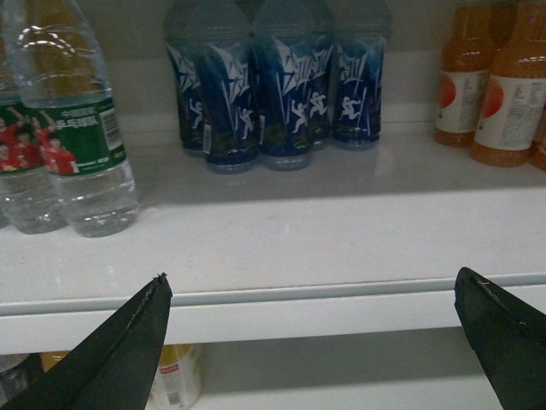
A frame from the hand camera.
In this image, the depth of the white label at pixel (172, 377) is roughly 17.0 in.
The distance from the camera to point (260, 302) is 9.8 in.
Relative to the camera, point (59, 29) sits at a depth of 9.8 in.
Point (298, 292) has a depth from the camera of 9.8 in.
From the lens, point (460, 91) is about 17.5 in away.
